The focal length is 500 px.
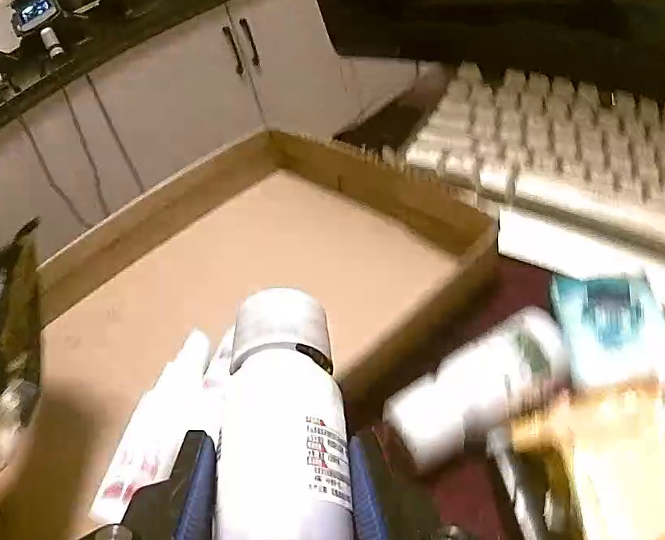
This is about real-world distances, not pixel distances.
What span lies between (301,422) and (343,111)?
4.769 feet

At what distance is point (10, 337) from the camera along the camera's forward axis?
6.71 inches

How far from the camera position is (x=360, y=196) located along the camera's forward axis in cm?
32.5

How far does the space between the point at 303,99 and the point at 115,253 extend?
3.650ft

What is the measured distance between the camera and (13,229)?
2.646 feet

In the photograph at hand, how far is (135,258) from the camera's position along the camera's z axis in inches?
12.88

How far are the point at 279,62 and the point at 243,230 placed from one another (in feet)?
3.369

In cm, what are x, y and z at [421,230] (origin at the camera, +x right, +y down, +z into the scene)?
(5.3, -2.4, 29.2)

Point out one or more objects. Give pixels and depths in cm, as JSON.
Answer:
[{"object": "white keyboard", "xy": [632, 164], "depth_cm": 26.3}, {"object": "white pill bottle", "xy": [281, 453], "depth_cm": 10.5}]

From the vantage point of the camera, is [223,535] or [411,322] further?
[411,322]

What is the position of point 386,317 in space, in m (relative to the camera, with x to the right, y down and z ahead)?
(0.028, 0.024, 0.253)

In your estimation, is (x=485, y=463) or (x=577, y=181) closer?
(x=485, y=463)

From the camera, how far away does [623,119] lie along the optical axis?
285 millimetres

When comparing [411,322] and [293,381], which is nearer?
[293,381]

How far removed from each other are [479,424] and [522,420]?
0.020 metres

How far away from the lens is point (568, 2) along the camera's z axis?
270 millimetres

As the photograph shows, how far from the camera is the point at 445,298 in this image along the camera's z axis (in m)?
0.226

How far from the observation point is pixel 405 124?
0.402 metres
